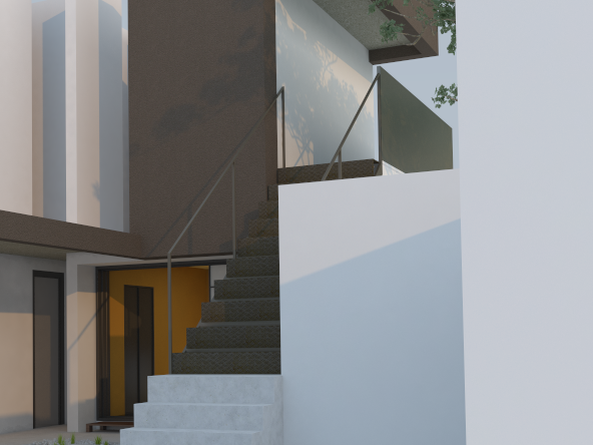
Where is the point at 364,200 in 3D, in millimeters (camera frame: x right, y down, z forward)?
(519, -162, 6810)

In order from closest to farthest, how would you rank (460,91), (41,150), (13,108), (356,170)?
(460,91) → (356,170) → (13,108) → (41,150)

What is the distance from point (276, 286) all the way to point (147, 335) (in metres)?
4.63

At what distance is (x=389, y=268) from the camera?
6.67 m

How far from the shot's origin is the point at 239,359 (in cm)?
729

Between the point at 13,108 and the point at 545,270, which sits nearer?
the point at 545,270

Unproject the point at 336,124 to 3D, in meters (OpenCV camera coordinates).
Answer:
(0.52, -1.26, 11.65)

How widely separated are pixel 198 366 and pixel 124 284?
4551 mm

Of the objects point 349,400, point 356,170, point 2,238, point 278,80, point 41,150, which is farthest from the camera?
point 41,150

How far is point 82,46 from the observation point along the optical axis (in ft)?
37.2

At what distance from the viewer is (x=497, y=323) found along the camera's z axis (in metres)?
2.31

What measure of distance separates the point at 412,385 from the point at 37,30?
8.45 metres

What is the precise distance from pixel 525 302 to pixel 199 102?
26.5ft

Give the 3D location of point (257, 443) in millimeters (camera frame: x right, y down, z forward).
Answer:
(-286, 1634, 6442)

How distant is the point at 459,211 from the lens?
21.3 feet

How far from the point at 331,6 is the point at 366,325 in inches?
230

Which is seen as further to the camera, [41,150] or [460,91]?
[41,150]

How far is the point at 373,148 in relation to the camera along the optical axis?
42.6ft

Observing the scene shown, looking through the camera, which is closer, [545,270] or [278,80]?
[545,270]

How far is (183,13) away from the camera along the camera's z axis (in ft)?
33.6

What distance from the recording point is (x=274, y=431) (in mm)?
6718

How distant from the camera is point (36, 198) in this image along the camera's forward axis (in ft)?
40.2

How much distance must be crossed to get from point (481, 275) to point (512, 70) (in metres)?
0.55
